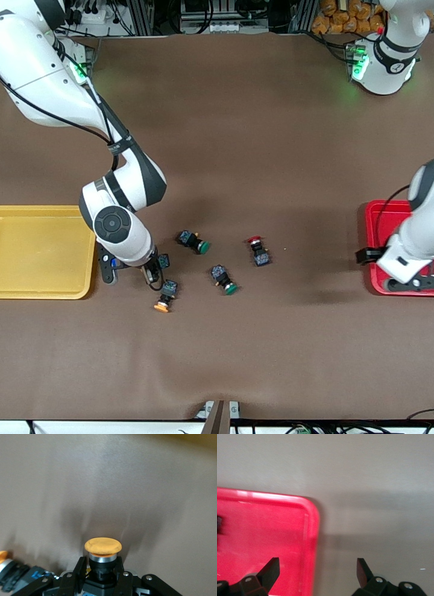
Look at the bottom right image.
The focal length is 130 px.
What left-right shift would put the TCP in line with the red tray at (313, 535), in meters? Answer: That's 0.012 meters to the left.
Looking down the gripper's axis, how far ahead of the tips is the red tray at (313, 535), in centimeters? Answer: 6.5 centimeters more.
